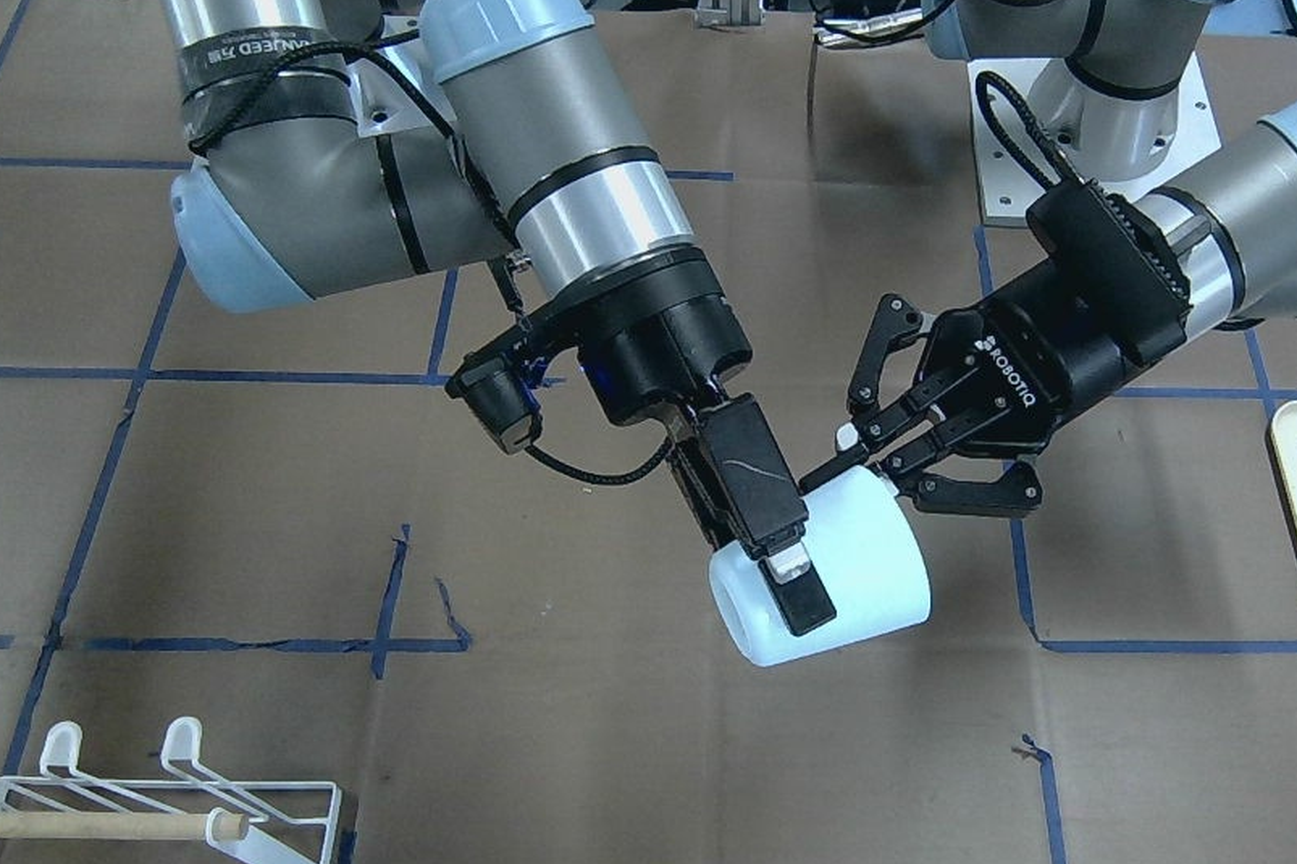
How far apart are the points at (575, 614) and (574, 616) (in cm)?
0.2
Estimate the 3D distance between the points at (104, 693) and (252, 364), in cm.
29.3
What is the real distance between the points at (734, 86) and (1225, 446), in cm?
60.0
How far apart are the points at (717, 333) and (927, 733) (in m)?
0.43
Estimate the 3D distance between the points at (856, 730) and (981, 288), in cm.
43.8
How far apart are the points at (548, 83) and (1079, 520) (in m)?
0.58
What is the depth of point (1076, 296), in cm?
53.2
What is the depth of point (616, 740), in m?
0.81
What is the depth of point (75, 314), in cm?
98.2
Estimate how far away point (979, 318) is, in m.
0.56
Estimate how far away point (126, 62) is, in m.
1.13
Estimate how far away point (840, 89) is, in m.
1.14
